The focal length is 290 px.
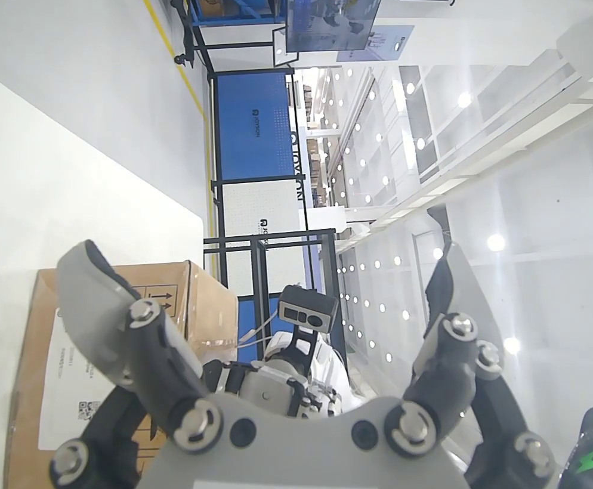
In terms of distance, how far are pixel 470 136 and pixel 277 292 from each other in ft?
14.400

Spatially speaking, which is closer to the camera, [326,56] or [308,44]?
[308,44]

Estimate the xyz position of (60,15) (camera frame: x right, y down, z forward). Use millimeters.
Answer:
(-1042, -1002, 1141)

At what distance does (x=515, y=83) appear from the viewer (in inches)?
157.81

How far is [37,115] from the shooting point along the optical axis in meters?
0.300

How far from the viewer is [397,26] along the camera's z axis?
2.959 m

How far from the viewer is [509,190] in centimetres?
472.4

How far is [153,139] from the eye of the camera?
200.4 cm

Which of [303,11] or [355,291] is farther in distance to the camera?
[355,291]

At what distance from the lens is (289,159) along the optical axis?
3.433 meters

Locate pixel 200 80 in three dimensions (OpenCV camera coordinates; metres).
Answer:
(-1.088, -1.843, 3.127)

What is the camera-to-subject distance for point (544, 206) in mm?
4221

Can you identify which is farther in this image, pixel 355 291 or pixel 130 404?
pixel 355 291

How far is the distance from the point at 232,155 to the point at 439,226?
15.544 feet

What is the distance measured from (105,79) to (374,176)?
6.179 m

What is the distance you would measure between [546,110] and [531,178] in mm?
1107

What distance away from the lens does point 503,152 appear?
4527 mm
